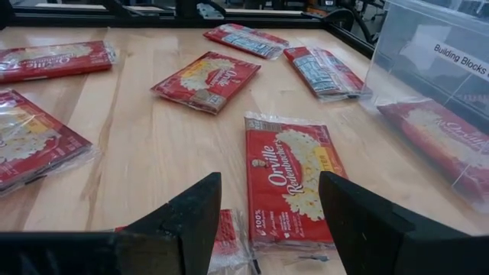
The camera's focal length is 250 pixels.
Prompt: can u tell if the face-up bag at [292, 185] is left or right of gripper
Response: The answer is right.

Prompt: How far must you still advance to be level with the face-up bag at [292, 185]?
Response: 0.102 m forward.

